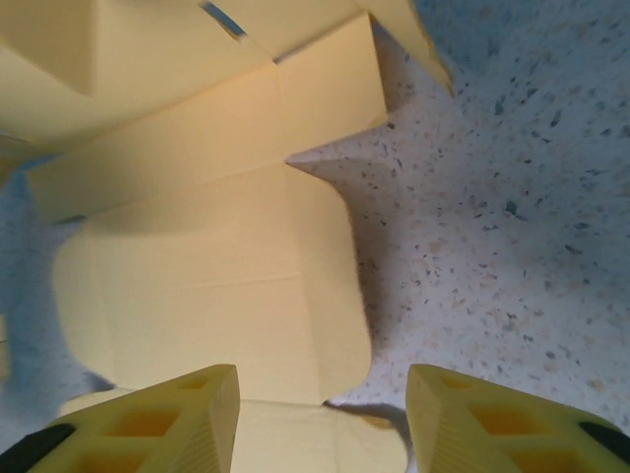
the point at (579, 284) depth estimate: 11.4 centimetres
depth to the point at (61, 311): 25.0 centimetres
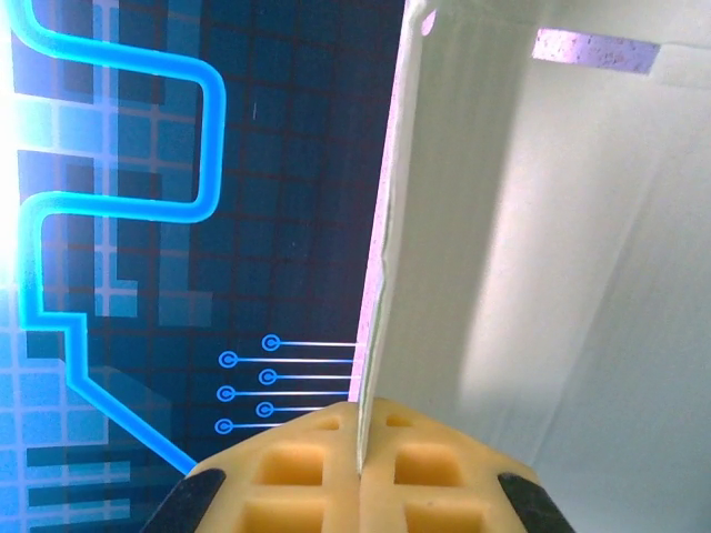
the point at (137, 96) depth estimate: 33.7 centimetres
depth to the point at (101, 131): 33.8 centimetres
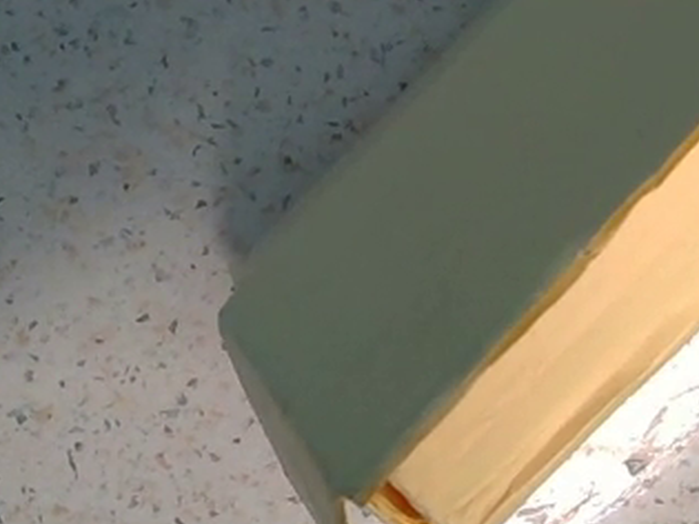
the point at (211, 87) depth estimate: 20.6 centimetres
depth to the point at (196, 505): 21.4 centimetres
